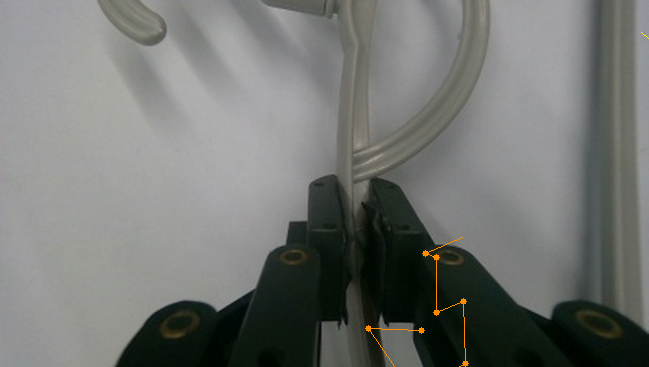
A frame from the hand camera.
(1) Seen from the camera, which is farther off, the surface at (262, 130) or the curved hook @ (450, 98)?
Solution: surface at (262, 130)
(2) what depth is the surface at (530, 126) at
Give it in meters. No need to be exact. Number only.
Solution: 0.12
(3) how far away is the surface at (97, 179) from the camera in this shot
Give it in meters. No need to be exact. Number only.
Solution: 0.12
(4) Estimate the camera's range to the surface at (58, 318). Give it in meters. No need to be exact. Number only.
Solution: 0.11
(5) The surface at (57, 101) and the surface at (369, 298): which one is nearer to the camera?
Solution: surface at (369, 298)
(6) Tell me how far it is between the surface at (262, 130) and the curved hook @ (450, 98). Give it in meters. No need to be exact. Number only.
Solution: 0.07
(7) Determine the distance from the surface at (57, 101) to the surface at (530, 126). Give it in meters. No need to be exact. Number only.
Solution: 0.18
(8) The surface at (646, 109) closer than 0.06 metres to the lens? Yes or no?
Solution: No.
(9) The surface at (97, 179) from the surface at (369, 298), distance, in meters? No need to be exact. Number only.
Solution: 0.11
